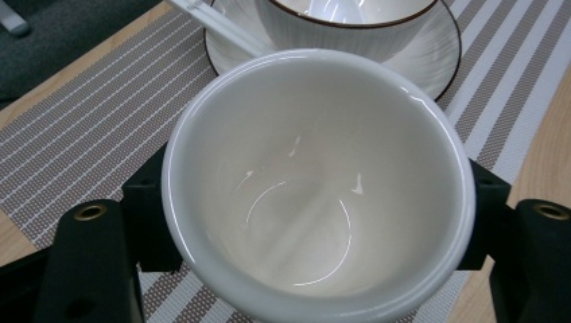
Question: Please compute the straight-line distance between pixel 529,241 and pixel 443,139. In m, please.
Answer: 0.030 meters.

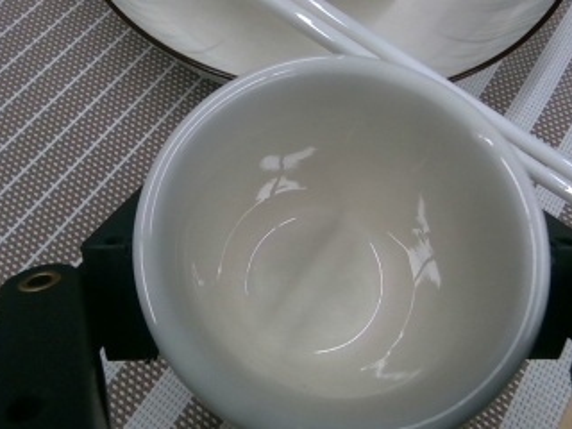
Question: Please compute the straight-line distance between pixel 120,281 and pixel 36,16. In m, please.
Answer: 0.148 meters.

